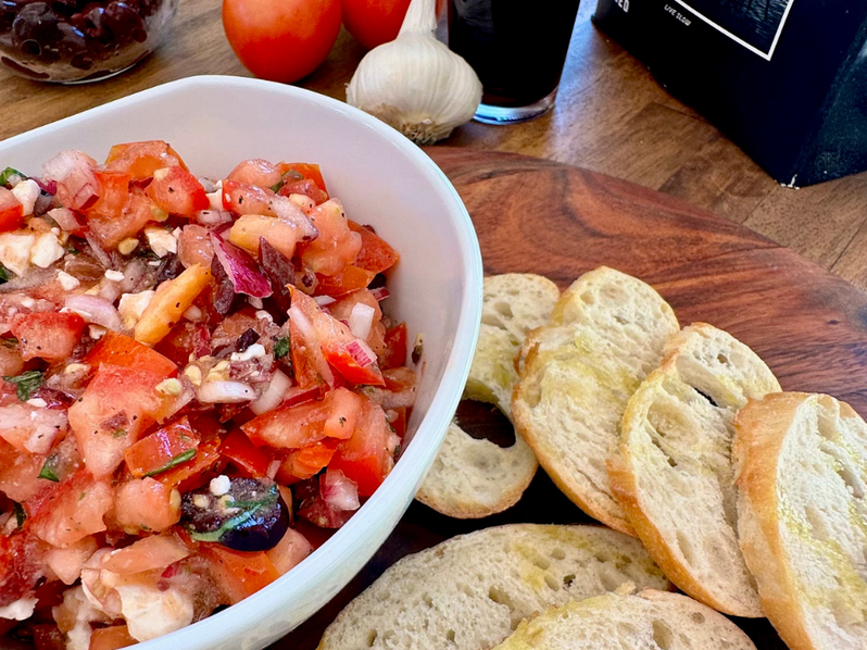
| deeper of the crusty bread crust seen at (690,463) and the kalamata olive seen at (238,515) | crusty bread crust |
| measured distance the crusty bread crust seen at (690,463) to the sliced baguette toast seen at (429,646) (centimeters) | 8.0 |
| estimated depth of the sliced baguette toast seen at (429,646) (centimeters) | 24.8 |
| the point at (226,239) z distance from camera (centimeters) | 25.0 |
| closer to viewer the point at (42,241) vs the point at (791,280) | point at (42,241) |
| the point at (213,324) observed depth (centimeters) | 24.0 |
